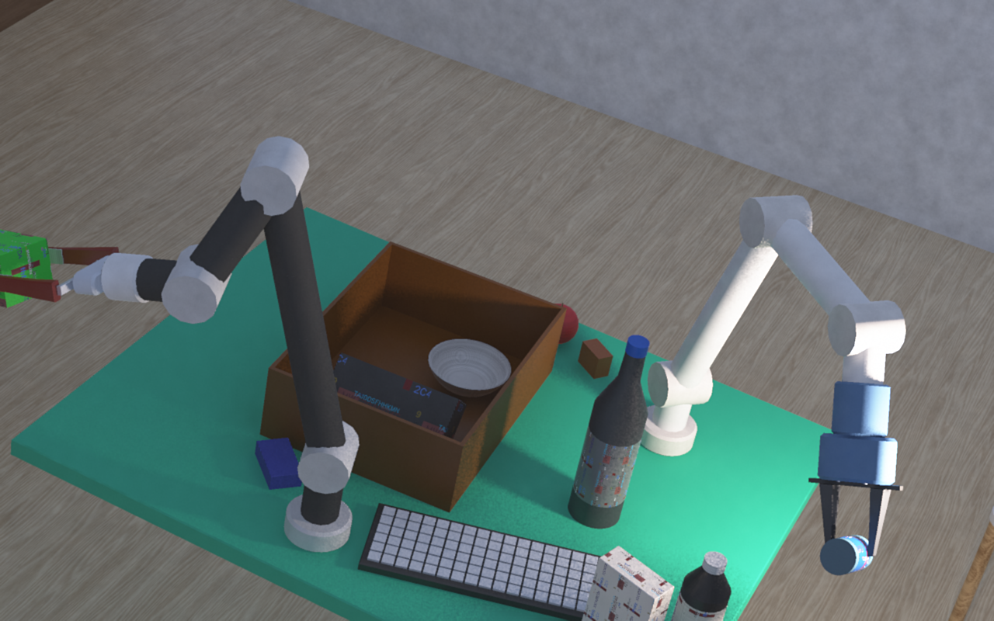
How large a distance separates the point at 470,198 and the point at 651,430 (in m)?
2.397

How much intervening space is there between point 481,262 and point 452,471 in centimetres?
232.1

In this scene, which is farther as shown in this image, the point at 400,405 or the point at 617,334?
the point at 617,334

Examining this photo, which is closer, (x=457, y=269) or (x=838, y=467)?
(x=838, y=467)

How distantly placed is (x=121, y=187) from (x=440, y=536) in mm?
2562

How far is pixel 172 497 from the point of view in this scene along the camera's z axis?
103.19 inches

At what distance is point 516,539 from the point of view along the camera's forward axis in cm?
264.7

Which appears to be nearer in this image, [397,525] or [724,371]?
[397,525]

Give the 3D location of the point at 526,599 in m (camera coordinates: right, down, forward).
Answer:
(0.040, 0.382, 2.556)

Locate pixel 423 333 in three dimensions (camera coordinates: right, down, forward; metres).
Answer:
(-0.115, 0.036, 3.029)

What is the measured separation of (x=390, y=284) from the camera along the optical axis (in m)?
3.046

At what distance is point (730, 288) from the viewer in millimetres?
2654

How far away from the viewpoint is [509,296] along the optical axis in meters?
2.968

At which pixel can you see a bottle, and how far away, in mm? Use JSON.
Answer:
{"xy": [845, 555], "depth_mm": 2391}

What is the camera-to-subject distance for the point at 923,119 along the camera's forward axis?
5.340 m

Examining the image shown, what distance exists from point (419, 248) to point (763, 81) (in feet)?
3.902

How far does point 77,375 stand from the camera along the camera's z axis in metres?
4.293

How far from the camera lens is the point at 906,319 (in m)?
5.081
